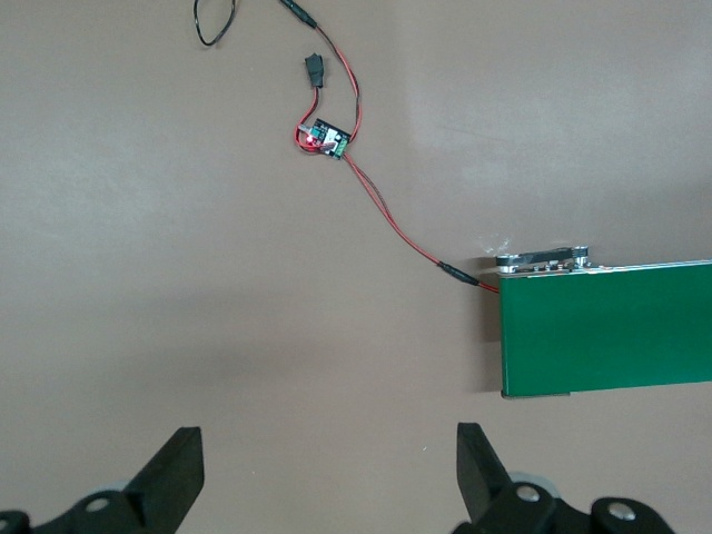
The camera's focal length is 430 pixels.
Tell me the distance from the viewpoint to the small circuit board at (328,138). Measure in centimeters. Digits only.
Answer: 54.6
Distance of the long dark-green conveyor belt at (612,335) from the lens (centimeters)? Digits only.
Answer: 51.7
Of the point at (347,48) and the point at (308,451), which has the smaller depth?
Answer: point at (347,48)
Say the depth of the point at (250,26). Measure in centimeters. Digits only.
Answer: 53.5
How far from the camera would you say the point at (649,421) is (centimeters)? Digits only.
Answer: 60.6
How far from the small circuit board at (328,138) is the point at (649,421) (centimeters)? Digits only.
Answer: 59.2
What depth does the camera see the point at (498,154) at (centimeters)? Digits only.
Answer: 55.5
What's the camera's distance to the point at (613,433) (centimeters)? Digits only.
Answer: 60.9
